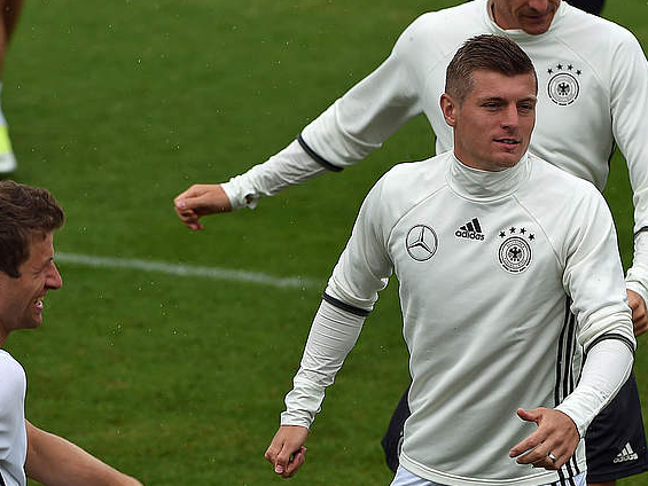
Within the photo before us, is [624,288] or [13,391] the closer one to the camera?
[13,391]

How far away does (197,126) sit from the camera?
24791mm

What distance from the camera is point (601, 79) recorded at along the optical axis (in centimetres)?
1125

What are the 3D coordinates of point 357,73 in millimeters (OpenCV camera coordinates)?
(245, -1246, 26719)

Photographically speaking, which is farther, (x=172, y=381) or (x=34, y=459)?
(x=172, y=381)

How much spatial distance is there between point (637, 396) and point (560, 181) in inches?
70.7

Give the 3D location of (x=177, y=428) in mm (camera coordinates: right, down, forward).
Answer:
(-659, 832, 16301)

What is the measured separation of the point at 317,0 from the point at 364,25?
52.8 inches

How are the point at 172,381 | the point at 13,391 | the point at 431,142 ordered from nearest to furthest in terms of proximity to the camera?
the point at 13,391 → the point at 172,381 → the point at 431,142

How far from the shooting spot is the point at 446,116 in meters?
10.3

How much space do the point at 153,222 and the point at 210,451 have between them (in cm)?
580

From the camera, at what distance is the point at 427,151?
77.7ft

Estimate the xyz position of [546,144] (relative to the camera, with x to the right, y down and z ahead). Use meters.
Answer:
(0.70, -0.31, 11.34)

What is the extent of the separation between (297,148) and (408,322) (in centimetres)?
183

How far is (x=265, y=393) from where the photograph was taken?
56.3ft

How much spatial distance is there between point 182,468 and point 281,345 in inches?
115

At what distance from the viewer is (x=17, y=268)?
8335 millimetres

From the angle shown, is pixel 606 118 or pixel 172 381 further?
pixel 172 381

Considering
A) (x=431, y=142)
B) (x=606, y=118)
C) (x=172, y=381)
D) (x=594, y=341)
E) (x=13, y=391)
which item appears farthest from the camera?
(x=431, y=142)

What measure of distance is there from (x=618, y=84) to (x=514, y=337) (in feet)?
5.75

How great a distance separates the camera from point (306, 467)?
15.5m

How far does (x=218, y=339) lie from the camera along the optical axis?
724 inches

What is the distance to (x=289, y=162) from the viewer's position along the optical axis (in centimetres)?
1181
